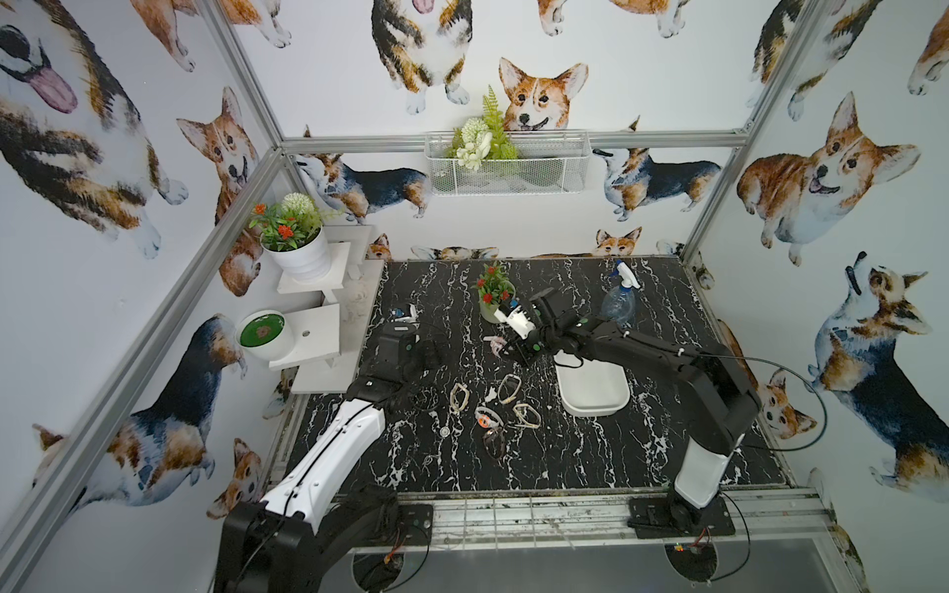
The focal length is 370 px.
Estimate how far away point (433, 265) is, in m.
1.240
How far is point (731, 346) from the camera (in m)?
1.078
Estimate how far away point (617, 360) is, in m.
0.615
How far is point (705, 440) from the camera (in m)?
0.511
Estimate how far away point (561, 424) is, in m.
0.889
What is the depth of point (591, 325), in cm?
68.8
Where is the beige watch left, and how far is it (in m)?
(453, 403), 0.916 m
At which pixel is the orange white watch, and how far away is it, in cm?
(486, 418), 86.8 cm
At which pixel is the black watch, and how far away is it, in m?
(495, 439), 0.867 m
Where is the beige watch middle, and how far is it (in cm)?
(508, 388), 94.8 cm
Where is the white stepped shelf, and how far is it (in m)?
(317, 339), 0.860 m
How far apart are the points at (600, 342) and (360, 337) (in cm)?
70.1
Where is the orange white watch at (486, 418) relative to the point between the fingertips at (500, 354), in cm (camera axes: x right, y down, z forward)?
-3.3, 15.0, -1.3
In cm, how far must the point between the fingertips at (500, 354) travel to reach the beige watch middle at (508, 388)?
12.2
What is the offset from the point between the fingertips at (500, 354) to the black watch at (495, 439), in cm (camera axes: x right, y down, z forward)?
-1.3, 19.9, -1.3
